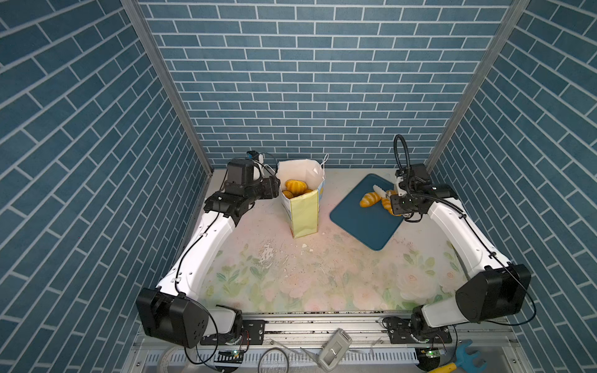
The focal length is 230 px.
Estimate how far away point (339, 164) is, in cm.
127.6
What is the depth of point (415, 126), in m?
1.08
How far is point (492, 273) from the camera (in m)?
0.43
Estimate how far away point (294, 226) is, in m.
0.90
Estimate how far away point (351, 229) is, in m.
1.00
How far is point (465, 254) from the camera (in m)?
0.47
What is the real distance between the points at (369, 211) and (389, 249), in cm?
19.3
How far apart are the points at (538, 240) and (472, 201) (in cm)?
30.1
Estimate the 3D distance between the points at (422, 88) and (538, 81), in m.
0.35
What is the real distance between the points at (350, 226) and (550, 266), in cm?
61.6
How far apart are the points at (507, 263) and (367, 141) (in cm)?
80.7
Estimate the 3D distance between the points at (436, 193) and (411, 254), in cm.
46.5
